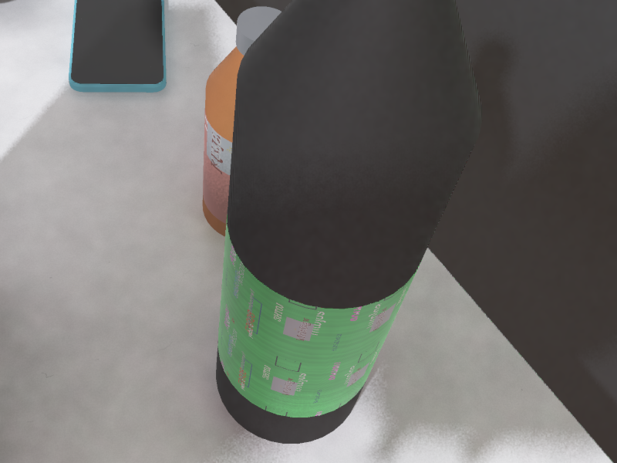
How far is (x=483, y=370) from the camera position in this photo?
0.467 metres

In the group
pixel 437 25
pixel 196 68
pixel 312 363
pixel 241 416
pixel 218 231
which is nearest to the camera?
pixel 437 25

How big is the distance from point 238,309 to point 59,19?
1.256 ft

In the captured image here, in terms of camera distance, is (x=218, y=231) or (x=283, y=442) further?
(x=218, y=231)

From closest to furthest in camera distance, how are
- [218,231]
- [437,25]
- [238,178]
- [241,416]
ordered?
[437,25] < [238,178] < [241,416] < [218,231]

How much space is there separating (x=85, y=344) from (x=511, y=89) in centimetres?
40.9

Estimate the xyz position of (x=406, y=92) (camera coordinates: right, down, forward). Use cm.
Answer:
(3.0, -4.2, 22.4)

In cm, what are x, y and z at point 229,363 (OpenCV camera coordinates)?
(-4.1, 6.8, 38.4)

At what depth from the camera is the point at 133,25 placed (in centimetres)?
60.1

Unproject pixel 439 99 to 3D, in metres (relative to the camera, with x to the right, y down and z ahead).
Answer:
(0.041, -0.041, 0.230)

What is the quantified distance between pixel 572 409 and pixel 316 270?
0.553 metres

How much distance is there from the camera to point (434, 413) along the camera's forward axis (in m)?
0.445

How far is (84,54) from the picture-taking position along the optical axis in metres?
0.573

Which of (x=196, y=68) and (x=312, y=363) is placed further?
(x=196, y=68)

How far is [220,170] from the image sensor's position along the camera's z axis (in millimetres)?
450

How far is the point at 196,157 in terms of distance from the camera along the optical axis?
538 mm

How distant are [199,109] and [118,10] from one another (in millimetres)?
122

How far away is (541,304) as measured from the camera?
0.713 meters

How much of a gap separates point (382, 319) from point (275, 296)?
52 mm

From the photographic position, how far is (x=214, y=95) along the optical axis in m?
0.416

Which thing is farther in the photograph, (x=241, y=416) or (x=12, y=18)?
(x=12, y=18)

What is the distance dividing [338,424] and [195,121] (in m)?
0.256

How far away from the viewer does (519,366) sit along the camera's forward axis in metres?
0.472
